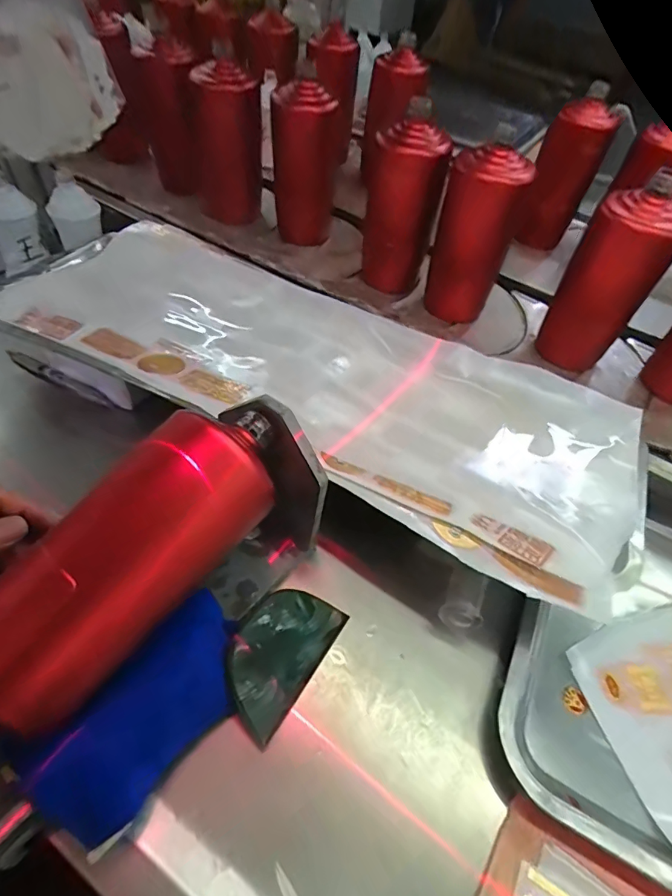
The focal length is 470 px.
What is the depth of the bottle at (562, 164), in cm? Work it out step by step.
Edges: (598, 97), (525, 247)
Real size: about 23.1 cm
Size in pixels = sqrt((598 - 525)^2 + (247 - 97)^2) = 167 px
Distance from the camera = focal length * real size / size in pixels = 470 * 23.1 / 167 = 65.0 cm
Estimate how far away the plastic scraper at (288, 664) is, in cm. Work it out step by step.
Edges: (325, 601), (244, 730)
Real size: about 10.3 cm
Size in pixels = sqrt((325 - 244)^2 + (730 - 601)^2) = 152 px
Distance from the camera = focal length * real size / size in pixels = 470 * 10.3 / 152 = 31.8 cm
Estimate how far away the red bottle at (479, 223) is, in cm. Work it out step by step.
Edges: (502, 144), (441, 320)
Real size: about 20.9 cm
Size in pixels = sqrt((502 - 441)^2 + (320 - 144)^2) = 186 px
Distance from the camera = focal length * real size / size in pixels = 470 * 20.9 / 186 = 52.8 cm
